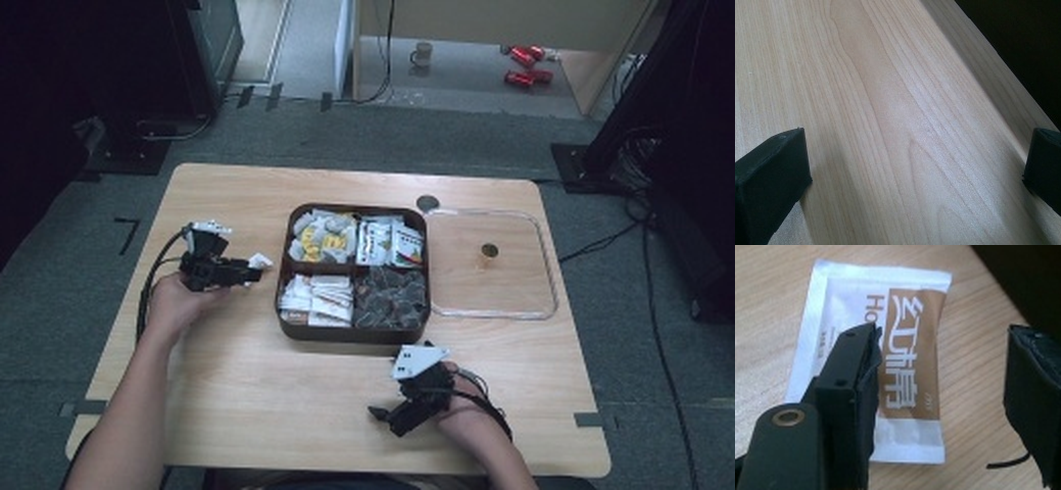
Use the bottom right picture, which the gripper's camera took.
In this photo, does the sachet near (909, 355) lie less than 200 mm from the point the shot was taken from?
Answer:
Yes
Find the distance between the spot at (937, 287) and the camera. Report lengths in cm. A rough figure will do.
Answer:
12 cm
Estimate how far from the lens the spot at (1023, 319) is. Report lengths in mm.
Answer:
149 mm
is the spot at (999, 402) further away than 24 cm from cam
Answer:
No
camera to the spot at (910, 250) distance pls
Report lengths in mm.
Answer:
147 mm
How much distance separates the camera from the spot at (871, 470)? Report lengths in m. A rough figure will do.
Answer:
0.12 m
